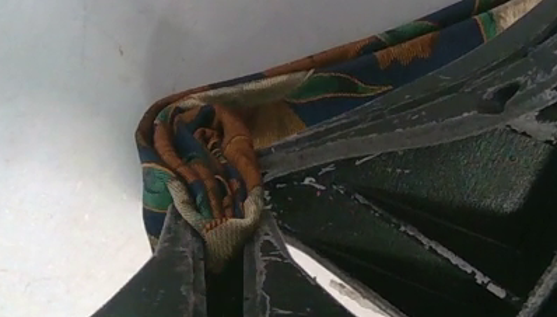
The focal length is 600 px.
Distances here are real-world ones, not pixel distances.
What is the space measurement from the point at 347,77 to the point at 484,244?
7.0 centimetres

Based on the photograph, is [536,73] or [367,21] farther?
[367,21]

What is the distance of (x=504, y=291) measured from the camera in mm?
136

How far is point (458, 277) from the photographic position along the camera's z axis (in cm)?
14.2

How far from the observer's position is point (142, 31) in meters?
0.164

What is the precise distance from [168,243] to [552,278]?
0.077 metres

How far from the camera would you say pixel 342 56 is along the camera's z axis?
19.0cm

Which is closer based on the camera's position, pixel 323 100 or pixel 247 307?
pixel 247 307

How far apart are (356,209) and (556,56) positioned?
54 mm

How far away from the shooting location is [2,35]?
0.487ft

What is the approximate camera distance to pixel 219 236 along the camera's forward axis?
0.118 m

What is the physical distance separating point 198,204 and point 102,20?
0.203ft

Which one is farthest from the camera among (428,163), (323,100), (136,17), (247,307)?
(323,100)

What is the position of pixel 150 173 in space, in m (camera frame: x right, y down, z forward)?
(-0.032, 0.004, 0.148)

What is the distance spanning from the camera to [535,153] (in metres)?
0.124

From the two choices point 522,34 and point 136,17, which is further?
point 136,17

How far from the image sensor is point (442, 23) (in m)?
0.201

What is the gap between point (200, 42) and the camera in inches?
6.78

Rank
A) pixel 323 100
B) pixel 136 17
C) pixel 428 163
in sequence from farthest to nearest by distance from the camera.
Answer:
pixel 323 100 → pixel 136 17 → pixel 428 163

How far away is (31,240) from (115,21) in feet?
0.225

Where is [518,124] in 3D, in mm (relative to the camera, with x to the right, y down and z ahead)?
(45, -7, 117)

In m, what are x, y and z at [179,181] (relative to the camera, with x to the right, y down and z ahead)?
(-0.023, 0.005, 0.139)
